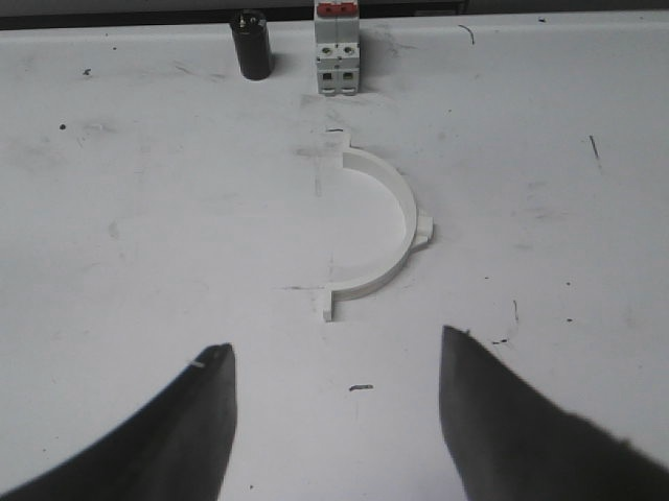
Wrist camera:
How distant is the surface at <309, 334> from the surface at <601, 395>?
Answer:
19.0 centimetres.
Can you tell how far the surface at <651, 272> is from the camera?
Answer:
36.6 centimetres.
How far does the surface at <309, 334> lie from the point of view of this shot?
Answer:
35.2 centimetres.
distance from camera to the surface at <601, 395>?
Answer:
32.7 centimetres.
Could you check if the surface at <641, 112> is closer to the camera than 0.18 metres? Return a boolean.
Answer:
False
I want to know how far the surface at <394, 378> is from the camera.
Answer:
33.6 centimetres.
